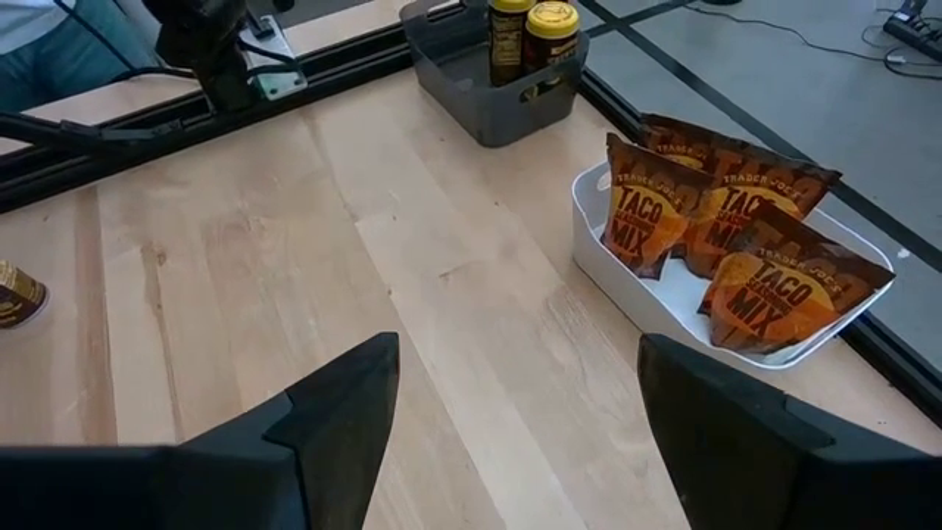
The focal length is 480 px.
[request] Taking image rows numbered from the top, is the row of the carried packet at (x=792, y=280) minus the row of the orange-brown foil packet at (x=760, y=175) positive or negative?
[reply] positive
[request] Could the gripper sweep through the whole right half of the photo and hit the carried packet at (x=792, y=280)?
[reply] yes
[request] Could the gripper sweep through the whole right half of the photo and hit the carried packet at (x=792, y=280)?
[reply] yes
